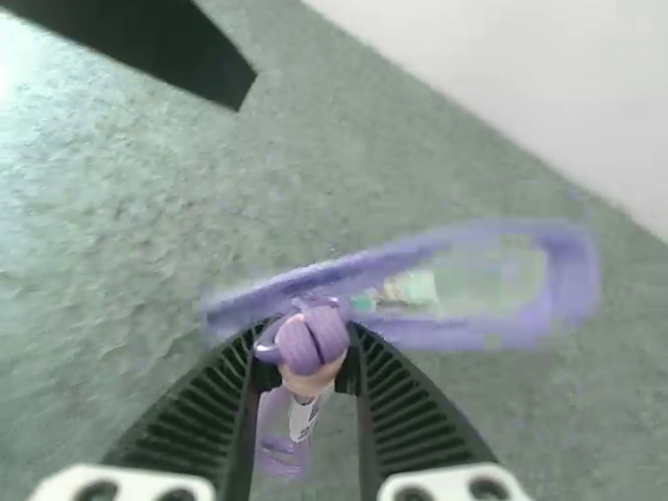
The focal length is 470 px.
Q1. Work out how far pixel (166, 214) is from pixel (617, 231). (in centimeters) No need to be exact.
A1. 42

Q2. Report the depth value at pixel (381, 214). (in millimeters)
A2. 413

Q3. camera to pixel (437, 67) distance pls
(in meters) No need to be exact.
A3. 0.50

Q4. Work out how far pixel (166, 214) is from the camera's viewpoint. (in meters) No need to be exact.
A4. 0.36

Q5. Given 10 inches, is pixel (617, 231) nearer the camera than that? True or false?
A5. False.

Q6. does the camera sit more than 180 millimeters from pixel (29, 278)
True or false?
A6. True.

